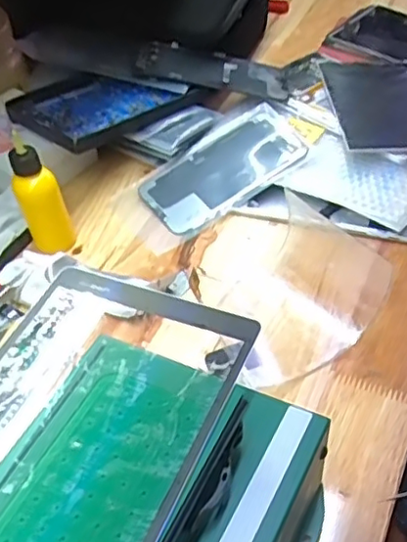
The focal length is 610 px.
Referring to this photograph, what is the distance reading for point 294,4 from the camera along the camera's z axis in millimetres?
827

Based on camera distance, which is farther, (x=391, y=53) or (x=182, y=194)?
(x=391, y=53)

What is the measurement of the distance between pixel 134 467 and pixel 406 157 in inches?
17.00

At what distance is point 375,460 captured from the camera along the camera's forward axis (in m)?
0.395

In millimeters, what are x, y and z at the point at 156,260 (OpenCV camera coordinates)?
(-40, -7, 543)

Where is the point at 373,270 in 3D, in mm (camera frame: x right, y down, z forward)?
(124, -1, 436)

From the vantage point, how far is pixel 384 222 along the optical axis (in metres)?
0.539

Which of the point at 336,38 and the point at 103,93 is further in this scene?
the point at 336,38

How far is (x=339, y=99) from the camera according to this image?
2.103 feet

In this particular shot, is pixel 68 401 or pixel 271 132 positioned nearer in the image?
pixel 68 401

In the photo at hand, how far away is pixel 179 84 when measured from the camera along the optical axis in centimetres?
63.1

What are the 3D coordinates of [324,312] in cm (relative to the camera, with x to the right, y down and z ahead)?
(9.7, 3.3, 48.1)

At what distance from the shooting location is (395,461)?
39.2cm

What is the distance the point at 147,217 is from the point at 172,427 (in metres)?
0.329

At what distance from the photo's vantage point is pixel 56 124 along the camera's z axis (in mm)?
588

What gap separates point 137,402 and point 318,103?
453mm

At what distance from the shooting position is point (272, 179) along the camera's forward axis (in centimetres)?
57.8

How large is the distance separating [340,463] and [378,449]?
0.101ft

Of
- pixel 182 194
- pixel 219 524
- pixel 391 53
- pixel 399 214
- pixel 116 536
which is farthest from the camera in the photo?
pixel 391 53

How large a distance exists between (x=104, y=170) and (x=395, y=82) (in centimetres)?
32.1

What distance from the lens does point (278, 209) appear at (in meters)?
0.571

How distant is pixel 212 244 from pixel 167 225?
0.050 metres

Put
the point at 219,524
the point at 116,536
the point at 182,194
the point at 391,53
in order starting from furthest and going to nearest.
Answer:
the point at 391,53, the point at 182,194, the point at 219,524, the point at 116,536
